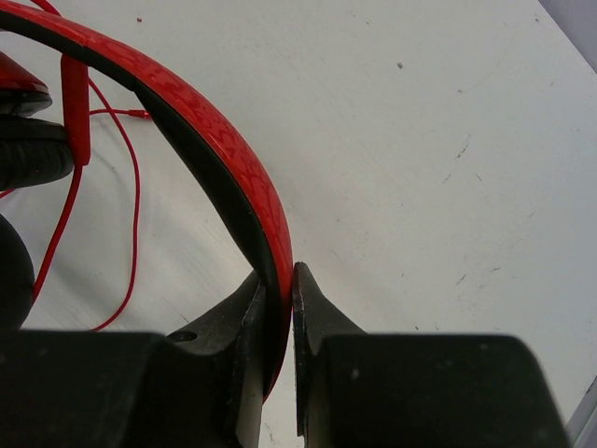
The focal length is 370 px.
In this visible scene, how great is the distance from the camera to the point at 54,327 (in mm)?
276

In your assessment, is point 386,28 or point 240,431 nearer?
point 240,431

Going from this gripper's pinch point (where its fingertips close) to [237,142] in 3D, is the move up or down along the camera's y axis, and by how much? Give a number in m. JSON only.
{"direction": "up", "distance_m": 0.043}

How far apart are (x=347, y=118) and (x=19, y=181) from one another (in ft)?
0.963

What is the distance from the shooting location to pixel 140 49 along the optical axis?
319 millimetres

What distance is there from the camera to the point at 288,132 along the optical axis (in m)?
0.342

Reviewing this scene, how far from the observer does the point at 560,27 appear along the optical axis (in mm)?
450

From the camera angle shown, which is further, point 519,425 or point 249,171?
point 249,171

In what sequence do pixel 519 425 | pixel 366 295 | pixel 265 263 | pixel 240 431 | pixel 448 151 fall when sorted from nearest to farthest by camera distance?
1. pixel 519 425
2. pixel 240 431
3. pixel 265 263
4. pixel 366 295
5. pixel 448 151

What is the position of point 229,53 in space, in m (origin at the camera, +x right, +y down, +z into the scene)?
(-0.065, -0.163, 0.338)

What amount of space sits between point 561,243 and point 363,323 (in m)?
0.251

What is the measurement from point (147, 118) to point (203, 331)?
0.921 feet

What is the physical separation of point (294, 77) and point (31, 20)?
0.277 meters

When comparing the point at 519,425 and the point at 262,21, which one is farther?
the point at 262,21

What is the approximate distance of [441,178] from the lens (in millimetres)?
375

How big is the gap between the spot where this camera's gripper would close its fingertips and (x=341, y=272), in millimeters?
194

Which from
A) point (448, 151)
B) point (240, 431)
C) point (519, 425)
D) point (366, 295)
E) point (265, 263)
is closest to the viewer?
point (519, 425)

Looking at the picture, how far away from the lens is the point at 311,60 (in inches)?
14.06

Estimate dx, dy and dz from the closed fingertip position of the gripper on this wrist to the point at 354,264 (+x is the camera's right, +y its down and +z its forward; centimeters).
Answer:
(5.8, 1.6, 19.1)

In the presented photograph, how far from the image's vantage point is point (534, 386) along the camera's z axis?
0.031 meters

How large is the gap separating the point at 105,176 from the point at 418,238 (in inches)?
11.33

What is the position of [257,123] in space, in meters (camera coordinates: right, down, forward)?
(-0.038, -0.097, 0.336)

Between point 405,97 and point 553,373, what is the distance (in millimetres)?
386

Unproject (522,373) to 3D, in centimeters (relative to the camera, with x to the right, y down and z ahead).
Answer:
(2.0, 1.3, 3.2)

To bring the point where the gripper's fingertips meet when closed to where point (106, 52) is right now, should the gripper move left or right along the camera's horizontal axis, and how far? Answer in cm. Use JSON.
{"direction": "left", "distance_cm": 4.5}

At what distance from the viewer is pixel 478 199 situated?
38.2 cm

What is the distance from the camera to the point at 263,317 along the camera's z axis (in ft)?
0.370
